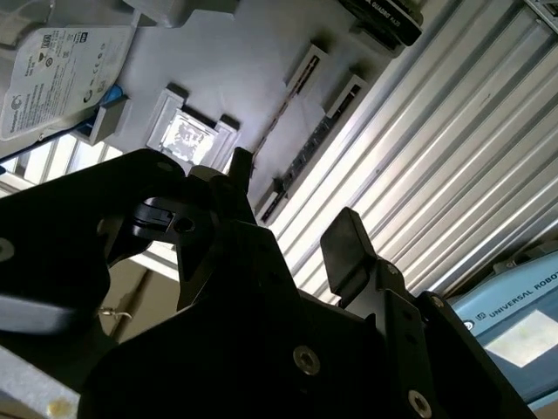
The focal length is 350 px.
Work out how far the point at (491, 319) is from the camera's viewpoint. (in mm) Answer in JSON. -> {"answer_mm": 344}
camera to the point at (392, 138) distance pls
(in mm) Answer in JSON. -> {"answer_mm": 293}
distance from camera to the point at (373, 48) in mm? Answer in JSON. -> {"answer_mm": 254}
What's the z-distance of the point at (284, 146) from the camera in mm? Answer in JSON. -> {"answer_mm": 291}
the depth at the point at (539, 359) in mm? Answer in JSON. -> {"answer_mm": 381}
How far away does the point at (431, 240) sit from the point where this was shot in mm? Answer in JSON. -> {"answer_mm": 345}
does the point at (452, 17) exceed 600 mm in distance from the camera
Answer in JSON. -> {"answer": false}
